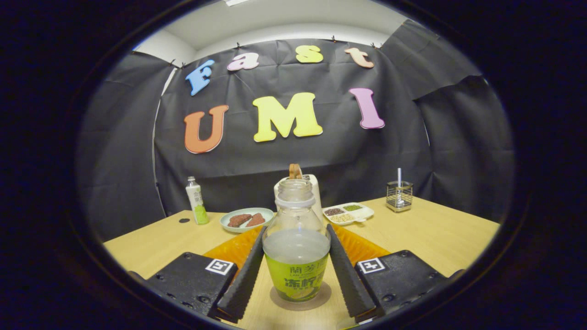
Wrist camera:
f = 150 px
Q: Find the distance between the uncapped bottle at pixel (x=296, y=249) and the camera. (Unit: centimeters) Digits only.
A: 9.2
Q: Say the depth of point (x=332, y=231). (Unit: centimeters) Digits only.
A: 12.7
Q: Which is farther from the spot the photo was taken from, point (x=314, y=277) or point (x=235, y=67)?
A: point (x=235, y=67)
Q: Distance of point (x=390, y=185) from camera < 20 centimetres?
A: No
Q: How far back is point (x=270, y=137) relative to point (x=411, y=189), as seen by the camera, in centimeters? Digits only.
A: 30.1
Q: Point (x=322, y=99): more than 100 centimetres from the lens or not?
A: No
